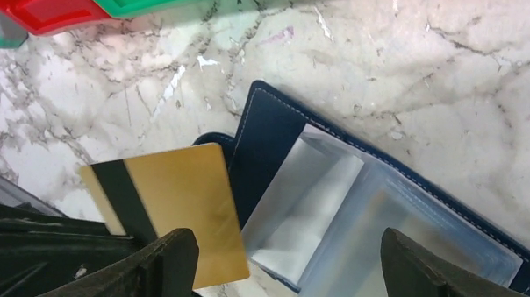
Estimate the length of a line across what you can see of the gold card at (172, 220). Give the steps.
Physical size ≈ 5.3 cm
Opposite edges: (114, 233), (235, 207)
Size in pixels = sqrt((235 - 114)^2 + (233 - 207)^2) = 124 px
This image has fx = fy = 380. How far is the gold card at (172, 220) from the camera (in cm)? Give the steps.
Distance = focal length * physical size / size in pixels = 380 * 5.3 / 124 = 16.2 cm
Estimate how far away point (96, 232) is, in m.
0.161
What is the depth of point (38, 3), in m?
0.256
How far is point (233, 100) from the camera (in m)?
0.226
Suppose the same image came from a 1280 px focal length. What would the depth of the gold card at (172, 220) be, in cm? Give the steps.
Distance = focal length * physical size / size in pixels = 1280 * 5.3 / 124 = 54.7 cm
